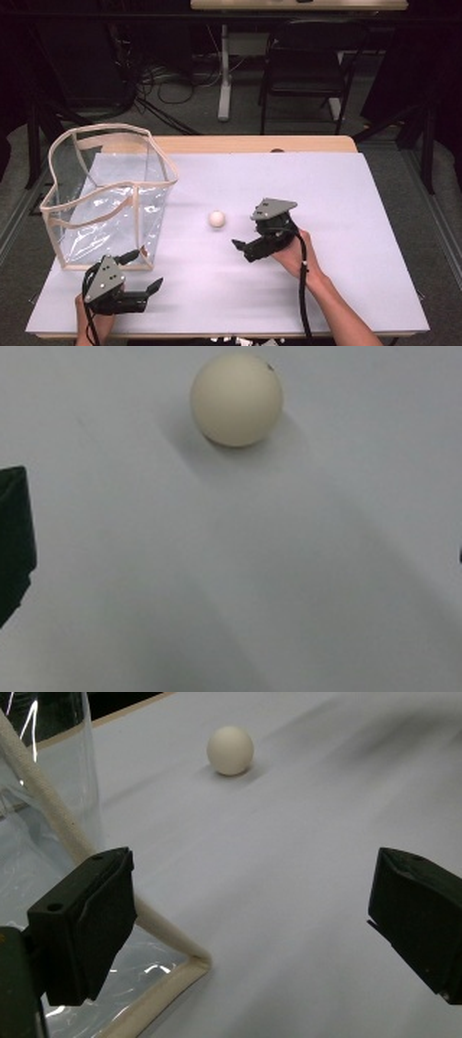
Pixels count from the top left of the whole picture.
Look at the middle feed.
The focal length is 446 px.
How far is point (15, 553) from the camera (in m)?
0.079
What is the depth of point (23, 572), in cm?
8.1
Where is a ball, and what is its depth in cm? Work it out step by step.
Pixel: (236, 400)
Edges: (237, 353), (237, 447)
Size in pixels = 447 − 353 = 94 px
Actual size ≈ 3.9 cm
Distance from the camera = focal length × actual size / size in pixels = 446 × 3.9 / 94 = 18.5 cm
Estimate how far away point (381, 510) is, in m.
0.188
